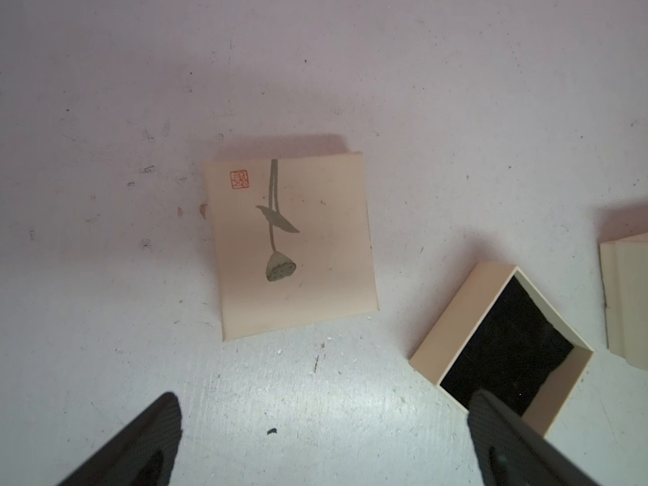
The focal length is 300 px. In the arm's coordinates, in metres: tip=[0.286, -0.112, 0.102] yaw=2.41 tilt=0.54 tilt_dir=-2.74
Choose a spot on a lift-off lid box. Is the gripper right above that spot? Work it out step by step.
Lift-off lid box: pixel (502, 343)
Going straight down, the gripper lands at: (287, 333)
Gap right in the image ≈ 0.131 m
Gap up in the image ≈ -0.008 m
Image right, in the arm's axes = (cos(yaw), sin(yaw)) = (cos(2.41), sin(2.41)) = (-0.744, 0.668)
Image up, in the arm's axes = (-sin(yaw), cos(yaw)) = (-0.668, -0.744)
Move = gap right × image right + gap up × image up = 0.131 × (-0.744, 0.668) + (-0.008) × (-0.668, -0.744) = (-0.092, 0.093) m
New position = tip + move = (0.286, -0.112) + (-0.092, 0.093) = (0.194, -0.019) m
Length of the move = √((-0.092)² + 0.093²) = 0.131 m
Lined up (within 0.02 m)? 0.131 ≥ 0.02, so no
